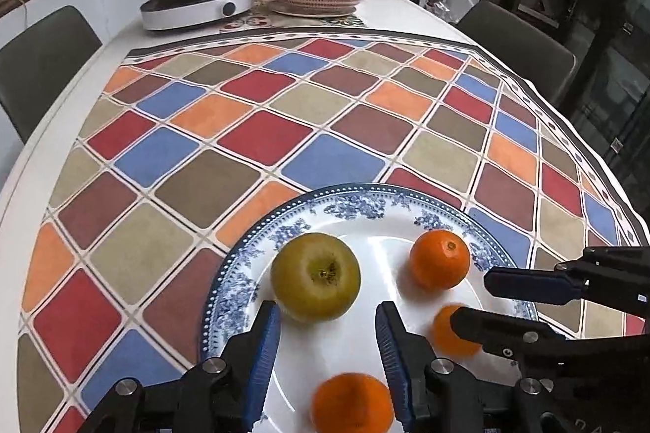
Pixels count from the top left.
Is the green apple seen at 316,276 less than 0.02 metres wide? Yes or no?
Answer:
no
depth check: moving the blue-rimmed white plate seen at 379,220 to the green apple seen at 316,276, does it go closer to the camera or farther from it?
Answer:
closer
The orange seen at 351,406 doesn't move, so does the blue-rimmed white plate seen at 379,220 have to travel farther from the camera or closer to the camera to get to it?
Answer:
closer
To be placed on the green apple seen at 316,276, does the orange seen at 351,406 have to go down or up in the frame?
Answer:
up
